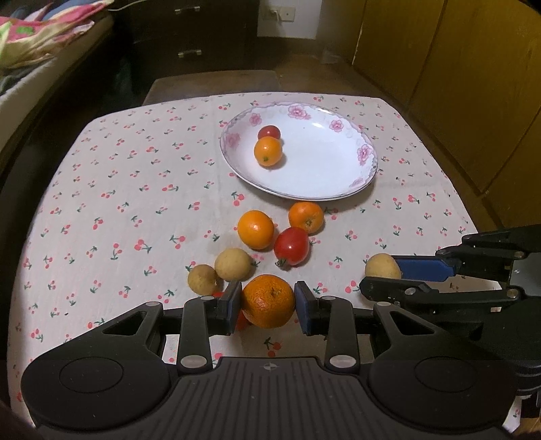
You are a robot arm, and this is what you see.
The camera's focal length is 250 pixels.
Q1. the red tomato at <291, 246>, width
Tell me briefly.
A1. 3.1 centimeters or so.

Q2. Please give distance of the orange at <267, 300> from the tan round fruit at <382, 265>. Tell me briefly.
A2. About 8.9 centimeters.

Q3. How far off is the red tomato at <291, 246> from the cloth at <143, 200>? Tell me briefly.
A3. approx 17.0 centimeters

